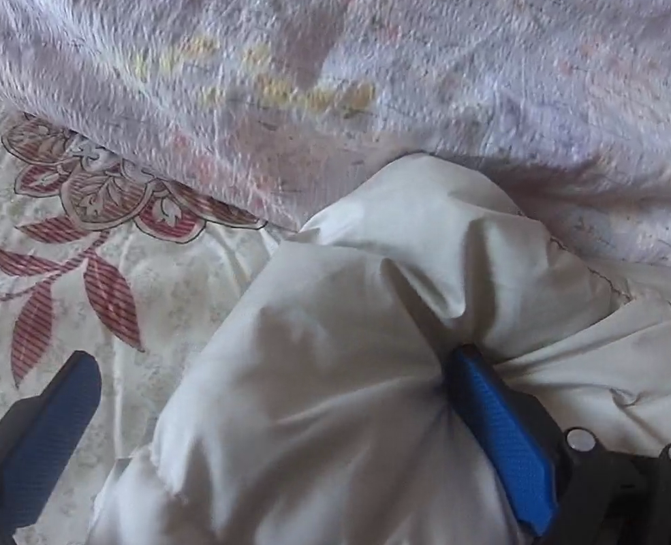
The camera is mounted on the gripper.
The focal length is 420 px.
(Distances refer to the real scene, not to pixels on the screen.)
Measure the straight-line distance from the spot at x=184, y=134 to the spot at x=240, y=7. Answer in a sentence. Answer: The spot at x=240, y=7 lies at a distance from the spot at x=184, y=134 of about 0.049 metres.
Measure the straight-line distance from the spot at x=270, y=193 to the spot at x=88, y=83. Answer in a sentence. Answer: The spot at x=88, y=83 lies at a distance from the spot at x=270, y=193 of about 0.085 metres.
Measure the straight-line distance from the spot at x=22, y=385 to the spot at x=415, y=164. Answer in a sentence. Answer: The spot at x=415, y=164 lies at a distance from the spot at x=22, y=385 of about 0.142 metres.
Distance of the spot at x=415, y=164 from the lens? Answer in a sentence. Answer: The camera sees the spot at x=415, y=164 at a depth of 0.116 metres.
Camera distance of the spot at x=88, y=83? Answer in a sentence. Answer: From the lens, the spot at x=88, y=83 is about 0.128 metres away.
